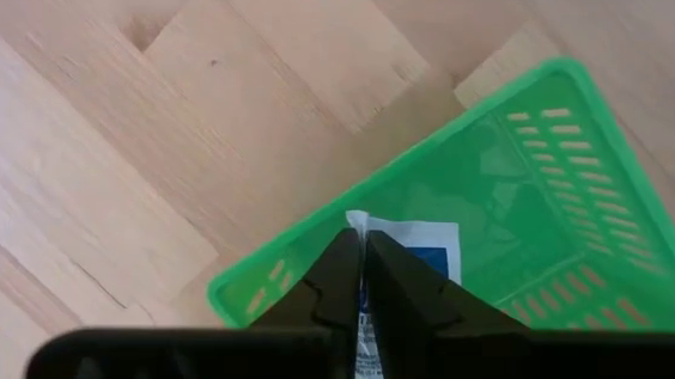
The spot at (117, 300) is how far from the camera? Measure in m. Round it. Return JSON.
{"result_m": 0.22}

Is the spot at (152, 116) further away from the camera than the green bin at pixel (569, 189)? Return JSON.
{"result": true}

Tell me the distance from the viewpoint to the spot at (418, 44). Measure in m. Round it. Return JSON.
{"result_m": 0.18}

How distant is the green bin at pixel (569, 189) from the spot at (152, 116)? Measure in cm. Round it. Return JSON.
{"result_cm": 19}

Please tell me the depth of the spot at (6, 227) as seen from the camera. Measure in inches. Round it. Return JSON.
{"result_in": 8}

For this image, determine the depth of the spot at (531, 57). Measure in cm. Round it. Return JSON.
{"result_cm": 17}

